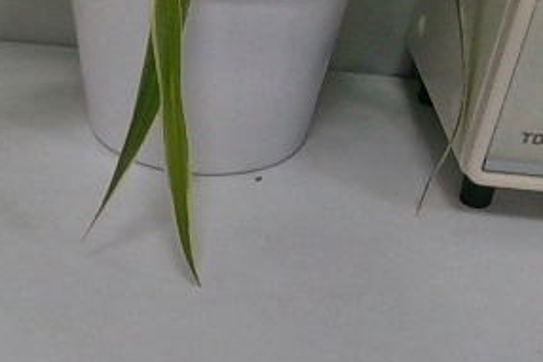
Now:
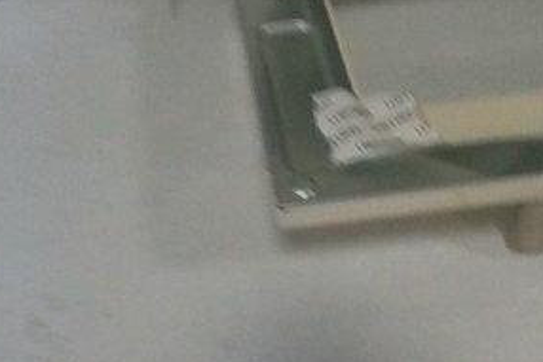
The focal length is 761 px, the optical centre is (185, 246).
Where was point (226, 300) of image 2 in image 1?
out of view
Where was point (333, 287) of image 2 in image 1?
out of view
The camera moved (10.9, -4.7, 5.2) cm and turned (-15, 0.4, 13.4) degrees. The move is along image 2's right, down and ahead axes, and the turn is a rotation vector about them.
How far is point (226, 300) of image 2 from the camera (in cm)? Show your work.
Match in image 1: out of view, so can't triangulate
Depth by eye ≈ 23.3 cm
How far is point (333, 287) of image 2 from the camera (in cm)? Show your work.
Match in image 1: out of view, so can't triangulate
Depth by eye ≈ 23.2 cm
